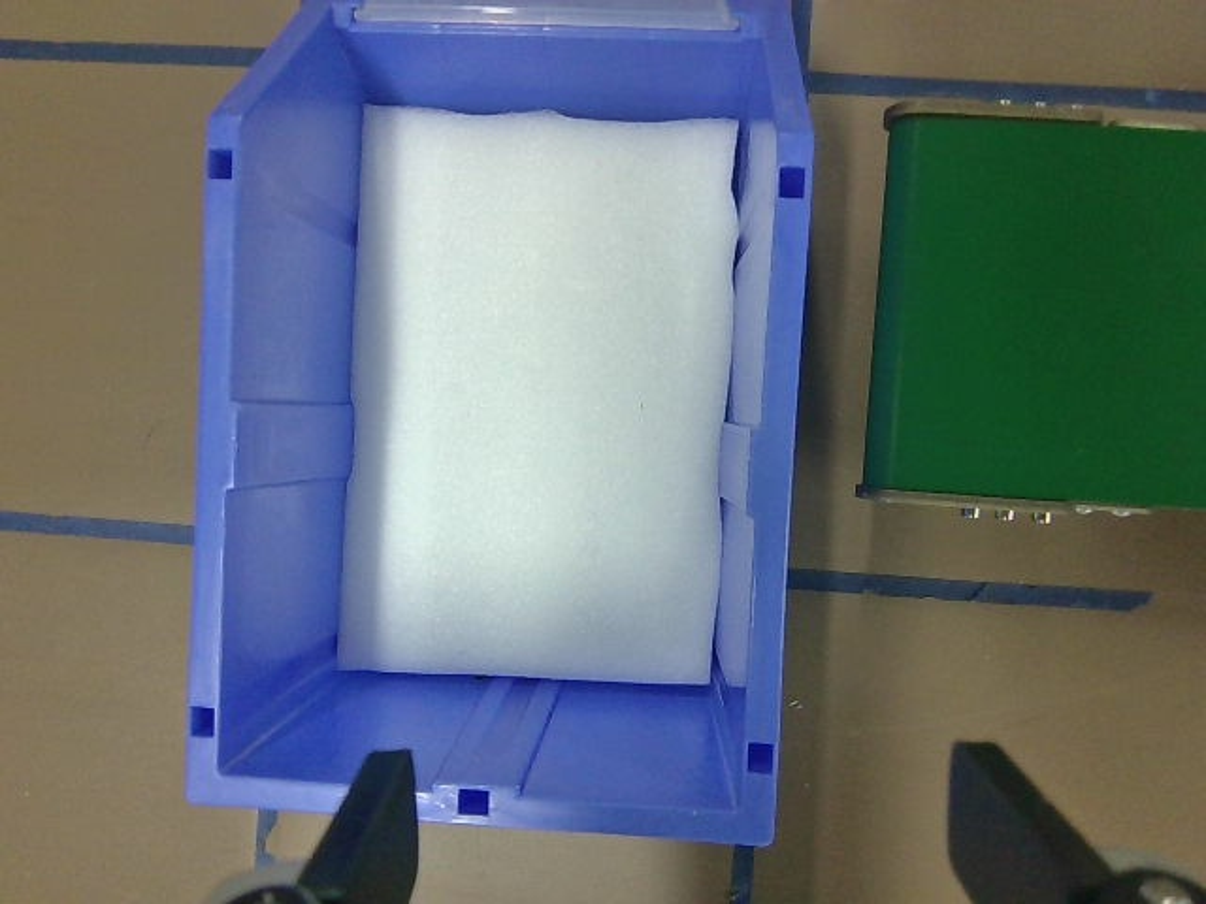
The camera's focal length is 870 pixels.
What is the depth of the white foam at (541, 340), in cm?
38.3
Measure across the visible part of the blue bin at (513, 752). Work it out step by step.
True size ≈ 19.5 cm
Edge pixels: (202, 397), (795, 423)
Size in the image = √((795 − 202)² + (423 − 397)²) = 594 px
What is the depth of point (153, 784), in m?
0.436
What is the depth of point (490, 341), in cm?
38.4
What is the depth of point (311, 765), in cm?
30.8
